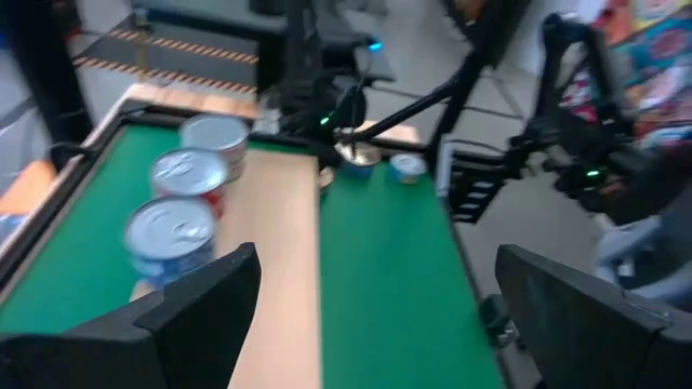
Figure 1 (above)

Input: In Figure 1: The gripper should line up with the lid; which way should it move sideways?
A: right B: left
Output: B
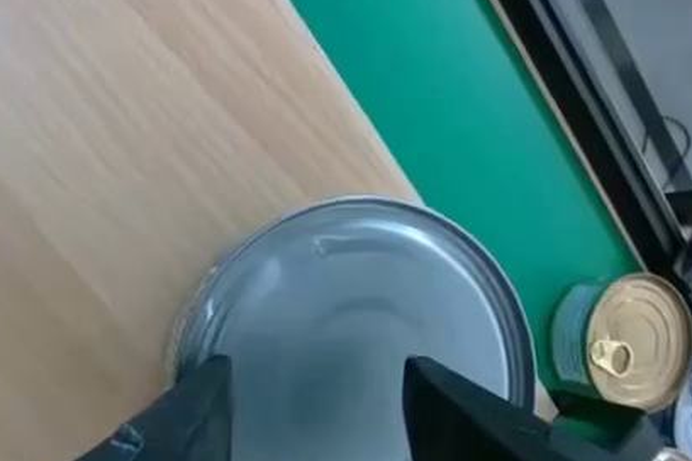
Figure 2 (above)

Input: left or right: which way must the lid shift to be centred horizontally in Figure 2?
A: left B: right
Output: A
